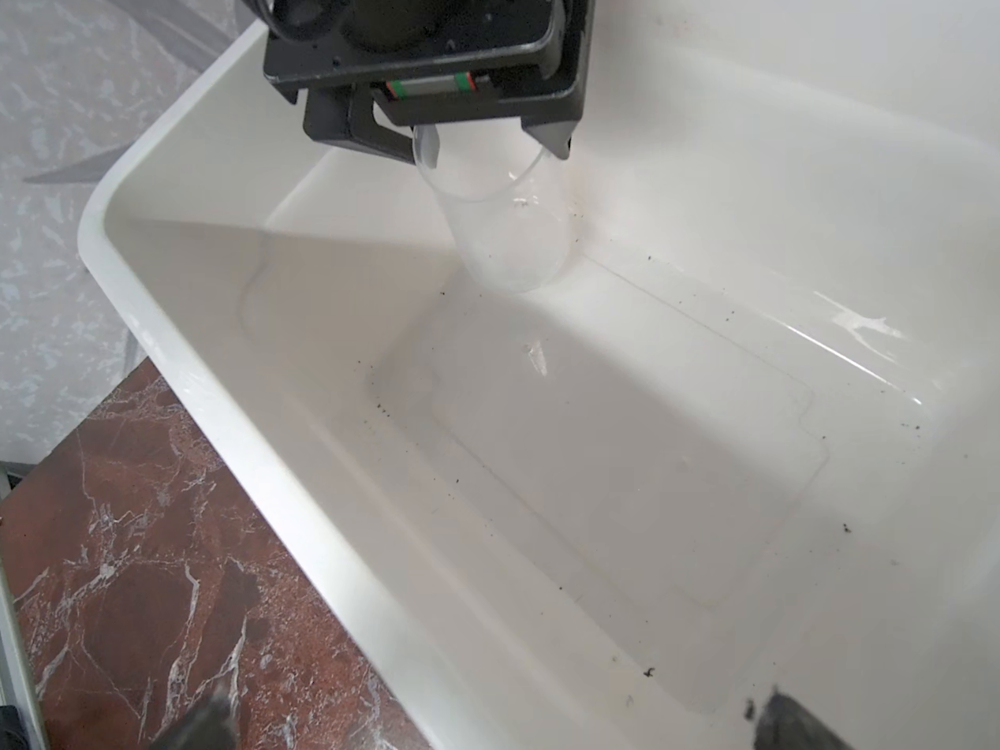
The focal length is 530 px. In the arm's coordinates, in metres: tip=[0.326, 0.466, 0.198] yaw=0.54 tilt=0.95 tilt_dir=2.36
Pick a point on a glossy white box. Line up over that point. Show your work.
Glossy white box: at (144, 264)
Where the gripper would land: (501, 714)
Error right in the picture ≈ -0.146 m
Error up in the picture ≈ 0.147 m
Picture right, in the arm's axes = (cos(yaw), sin(yaw)) = (cos(0.54), sin(0.54)) = (0.858, 0.514)
Picture up, in the arm's axes = (-sin(yaw), cos(yaw)) = (-0.514, 0.858)
Move = error right × picture right + error up × picture up = -0.146 × (0.858, 0.514) + 0.147 × (-0.514, 0.858) = (-0.201, 0.051) m
Goal = tip + move = (0.326, 0.466) + (-0.201, 0.051) = (0.125, 0.517) m
Distance to move = √((-0.201)² + 0.051²) = 0.207 m
Lined up already (within 0.02 m)? 0.207 ≥ 0.02, so no
